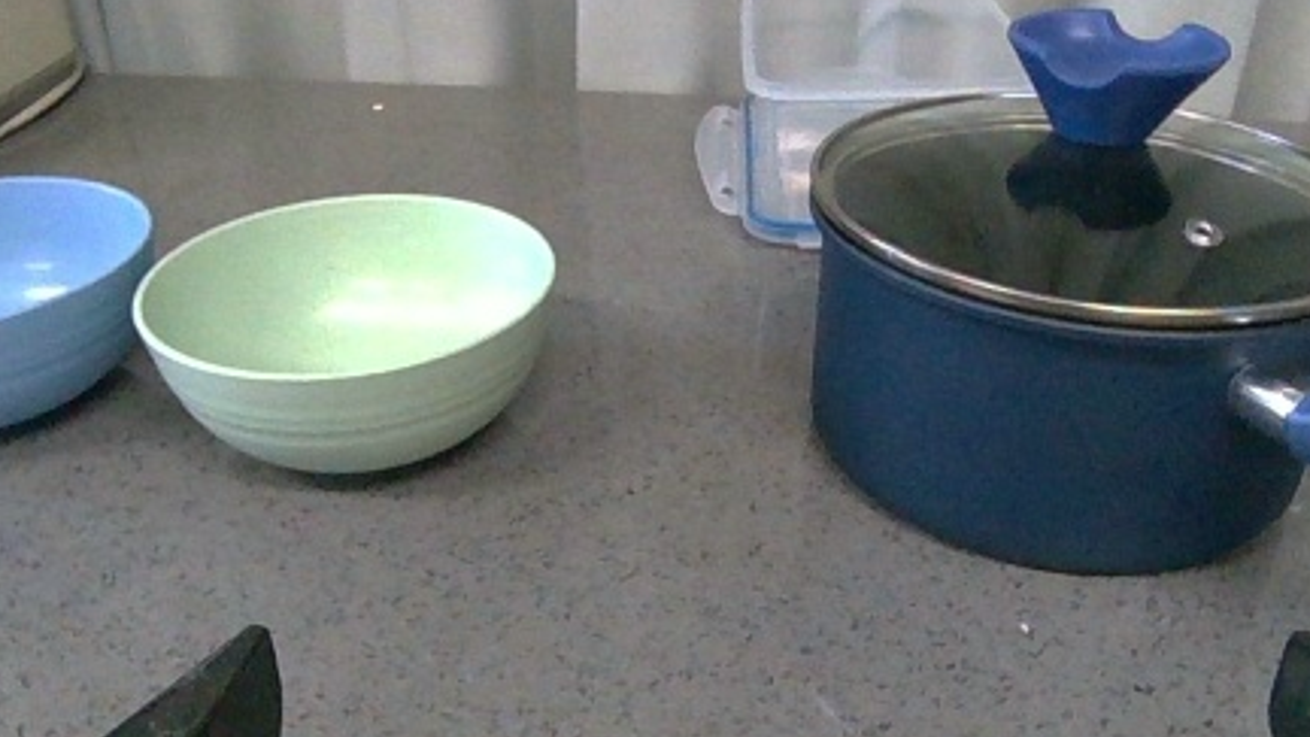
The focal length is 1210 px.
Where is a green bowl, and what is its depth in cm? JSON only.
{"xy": [353, 332], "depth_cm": 44.3}
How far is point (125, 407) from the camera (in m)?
0.426
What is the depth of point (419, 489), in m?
0.383
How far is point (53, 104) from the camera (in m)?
0.719
